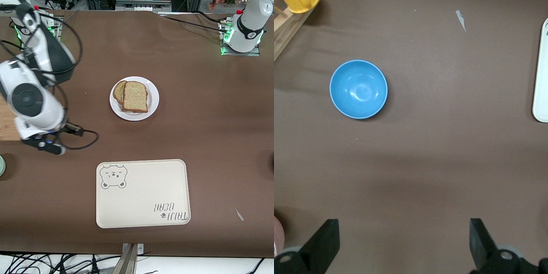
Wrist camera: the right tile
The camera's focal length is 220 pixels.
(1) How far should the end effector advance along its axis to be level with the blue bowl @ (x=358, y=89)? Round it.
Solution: 40 centimetres
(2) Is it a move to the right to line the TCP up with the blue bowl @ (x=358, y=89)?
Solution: no
